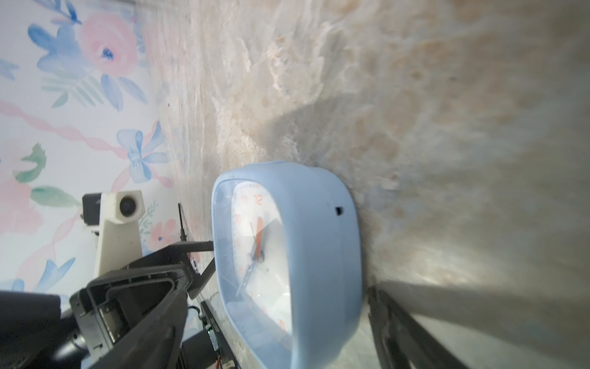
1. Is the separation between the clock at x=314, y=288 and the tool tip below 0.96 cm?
no
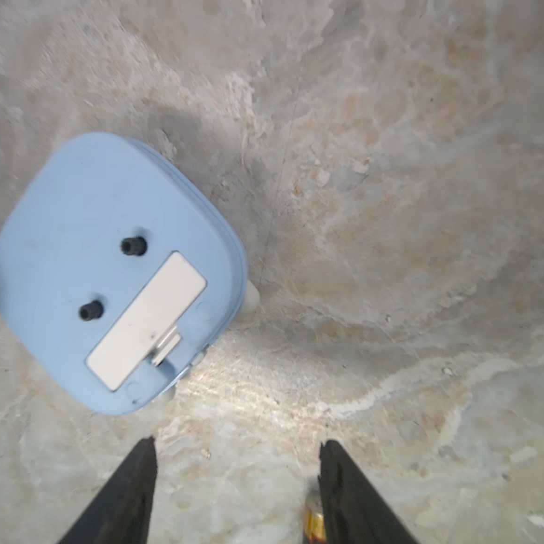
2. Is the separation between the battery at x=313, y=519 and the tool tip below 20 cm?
yes
